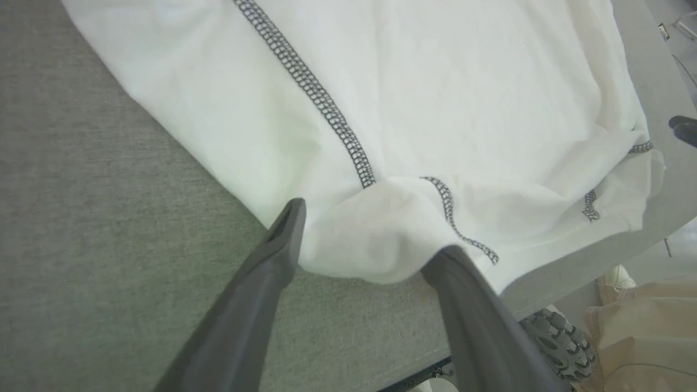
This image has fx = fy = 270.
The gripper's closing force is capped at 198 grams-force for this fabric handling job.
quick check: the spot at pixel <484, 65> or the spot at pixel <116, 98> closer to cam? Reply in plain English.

Between the spot at pixel <484, 65> and the spot at pixel <116, 98>, the one more in the foreground is the spot at pixel <116, 98>.

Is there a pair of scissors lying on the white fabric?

No, there are no scissors on the white fabric.

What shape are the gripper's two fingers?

Long and narrowing toward the tips

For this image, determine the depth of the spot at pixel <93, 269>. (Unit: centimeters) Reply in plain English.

Seen from the camera, the spot at pixel <93, 269> lies at a depth of 9.4 cm.

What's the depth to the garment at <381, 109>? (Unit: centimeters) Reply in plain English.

The camera is separated from the garment at <381, 109> by 14.7 cm.

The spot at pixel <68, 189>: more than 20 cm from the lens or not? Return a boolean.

False

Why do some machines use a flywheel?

A flywheel stores rotational energy and helps keep the machine's speed steady.

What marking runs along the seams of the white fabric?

Dark, mesh-like stitching

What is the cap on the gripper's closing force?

198 grams-force

